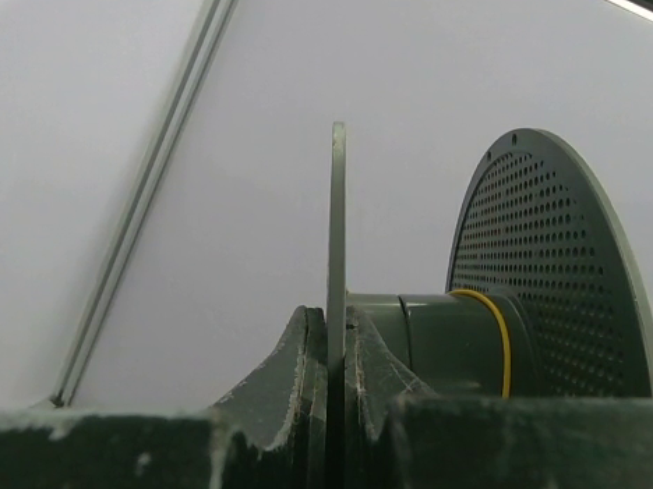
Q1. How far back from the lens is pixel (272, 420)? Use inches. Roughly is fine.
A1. around 3 in

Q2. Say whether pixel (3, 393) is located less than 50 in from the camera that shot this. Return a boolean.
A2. true

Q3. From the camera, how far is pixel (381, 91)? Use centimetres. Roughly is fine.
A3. around 76 cm

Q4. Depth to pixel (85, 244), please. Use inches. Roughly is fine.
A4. around 33 in

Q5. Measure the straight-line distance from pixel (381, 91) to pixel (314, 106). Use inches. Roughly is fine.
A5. around 4 in

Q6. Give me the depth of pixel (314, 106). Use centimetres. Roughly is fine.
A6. around 80 cm

